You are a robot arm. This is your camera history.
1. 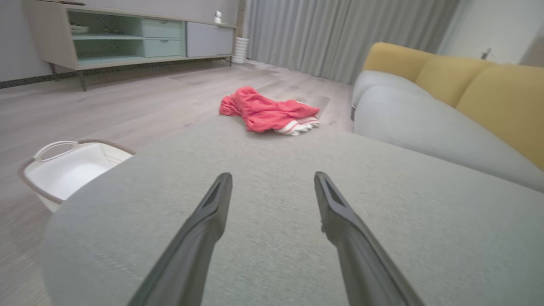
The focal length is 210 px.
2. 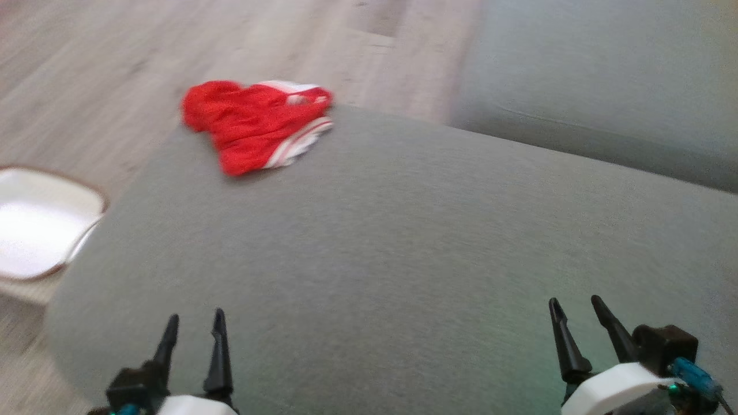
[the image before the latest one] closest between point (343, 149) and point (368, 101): Point (343, 149).
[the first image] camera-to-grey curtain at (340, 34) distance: 323 centimeters.
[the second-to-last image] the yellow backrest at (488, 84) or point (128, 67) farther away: Point (128, 67).
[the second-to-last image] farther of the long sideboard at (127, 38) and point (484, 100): The long sideboard at (127, 38).
